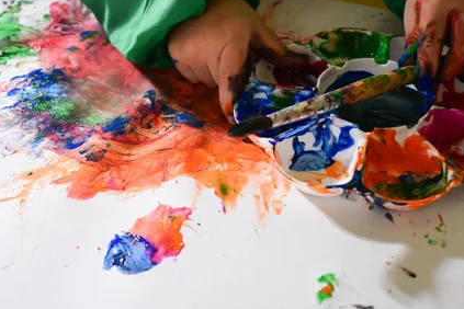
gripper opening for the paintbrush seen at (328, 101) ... 10mm
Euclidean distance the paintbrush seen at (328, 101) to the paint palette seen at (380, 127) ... 41mm
